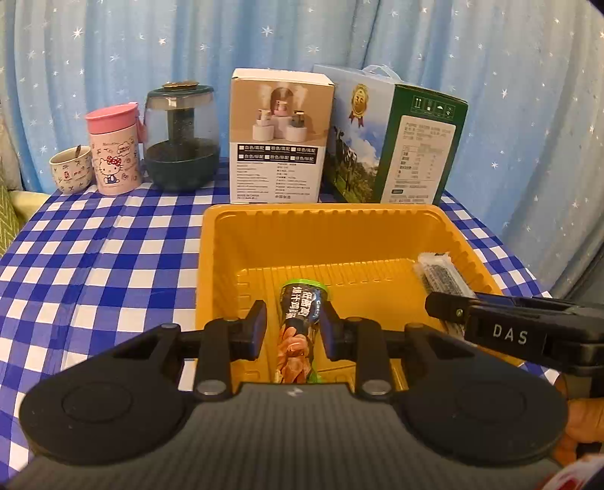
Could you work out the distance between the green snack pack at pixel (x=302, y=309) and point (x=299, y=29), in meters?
~0.505 meters
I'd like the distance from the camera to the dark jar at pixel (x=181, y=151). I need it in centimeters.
~38.8 centimeters
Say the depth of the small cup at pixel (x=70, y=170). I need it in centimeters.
~35.8 centimeters
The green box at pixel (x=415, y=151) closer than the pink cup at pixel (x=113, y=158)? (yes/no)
Yes
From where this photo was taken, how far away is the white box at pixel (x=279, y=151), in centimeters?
~37.2 centimeters
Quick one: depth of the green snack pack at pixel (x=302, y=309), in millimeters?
~242 millimeters
